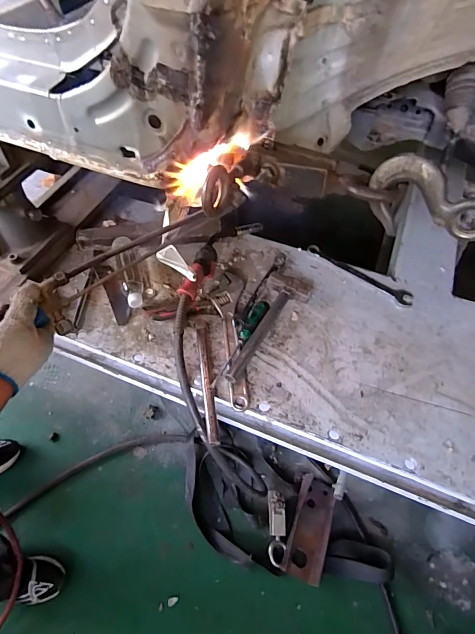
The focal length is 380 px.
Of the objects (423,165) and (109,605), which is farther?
(109,605)

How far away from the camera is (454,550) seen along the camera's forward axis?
1117 millimetres

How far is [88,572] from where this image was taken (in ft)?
3.206

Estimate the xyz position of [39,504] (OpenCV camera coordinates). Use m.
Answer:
(-0.592, 0.561, 1.065)

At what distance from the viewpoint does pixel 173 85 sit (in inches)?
19.40

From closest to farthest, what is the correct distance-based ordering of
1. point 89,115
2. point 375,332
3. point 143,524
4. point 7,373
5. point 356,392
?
point 7,373, point 89,115, point 356,392, point 375,332, point 143,524

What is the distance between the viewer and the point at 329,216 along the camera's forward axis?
1.991m

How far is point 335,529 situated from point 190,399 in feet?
2.323

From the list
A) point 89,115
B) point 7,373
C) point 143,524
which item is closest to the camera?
point 7,373

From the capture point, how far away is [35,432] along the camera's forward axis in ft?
3.961

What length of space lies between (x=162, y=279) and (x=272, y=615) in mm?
944

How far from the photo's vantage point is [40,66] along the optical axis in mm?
607

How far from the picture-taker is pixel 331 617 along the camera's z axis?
3.320 ft

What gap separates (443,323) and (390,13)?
2.083 ft

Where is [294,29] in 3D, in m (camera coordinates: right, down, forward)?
(0.067, -0.344, 0.494)

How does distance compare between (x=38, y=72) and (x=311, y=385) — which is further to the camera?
(x=311, y=385)

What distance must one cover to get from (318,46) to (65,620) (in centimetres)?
136.6

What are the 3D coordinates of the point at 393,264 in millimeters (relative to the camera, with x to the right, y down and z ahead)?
(436, -143, 1119)

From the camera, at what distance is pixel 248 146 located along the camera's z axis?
0.586 metres

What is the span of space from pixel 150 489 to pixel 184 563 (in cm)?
23.1

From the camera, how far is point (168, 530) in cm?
107.8

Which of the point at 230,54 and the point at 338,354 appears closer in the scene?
the point at 230,54

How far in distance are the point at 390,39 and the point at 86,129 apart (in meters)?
0.479
